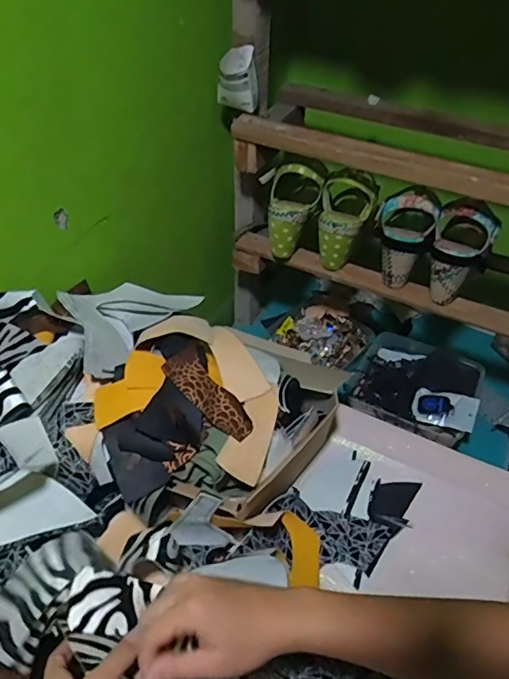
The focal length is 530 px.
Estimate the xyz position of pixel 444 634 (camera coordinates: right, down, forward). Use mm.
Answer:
(140, 218, 394)

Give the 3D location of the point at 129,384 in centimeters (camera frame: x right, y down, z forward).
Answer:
(-13.7, 5.0, 58.5)

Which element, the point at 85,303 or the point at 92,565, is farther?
the point at 85,303

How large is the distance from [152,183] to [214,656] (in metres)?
0.69

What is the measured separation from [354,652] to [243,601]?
8.9 centimetres

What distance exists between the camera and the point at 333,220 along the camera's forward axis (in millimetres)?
774

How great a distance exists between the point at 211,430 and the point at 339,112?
592 millimetres

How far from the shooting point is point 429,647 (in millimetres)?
394

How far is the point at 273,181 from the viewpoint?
2.789ft

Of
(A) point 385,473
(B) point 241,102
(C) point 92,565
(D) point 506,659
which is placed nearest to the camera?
(D) point 506,659

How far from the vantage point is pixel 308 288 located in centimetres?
121.3

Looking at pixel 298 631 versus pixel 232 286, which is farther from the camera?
pixel 232 286

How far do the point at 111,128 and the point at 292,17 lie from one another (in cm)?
54.3

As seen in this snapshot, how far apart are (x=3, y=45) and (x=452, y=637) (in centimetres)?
63.1

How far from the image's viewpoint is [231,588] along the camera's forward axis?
1.308ft

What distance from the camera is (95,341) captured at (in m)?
0.59

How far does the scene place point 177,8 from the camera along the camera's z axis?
0.69 meters

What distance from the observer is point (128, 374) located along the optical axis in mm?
592

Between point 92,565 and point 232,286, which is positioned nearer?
point 92,565

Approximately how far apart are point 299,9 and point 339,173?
1.477 ft

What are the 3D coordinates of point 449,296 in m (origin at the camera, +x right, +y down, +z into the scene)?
(0.282, -0.062, 0.770)

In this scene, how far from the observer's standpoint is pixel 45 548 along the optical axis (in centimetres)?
45.3

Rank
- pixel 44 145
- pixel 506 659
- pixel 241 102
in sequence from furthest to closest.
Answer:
pixel 241 102
pixel 44 145
pixel 506 659
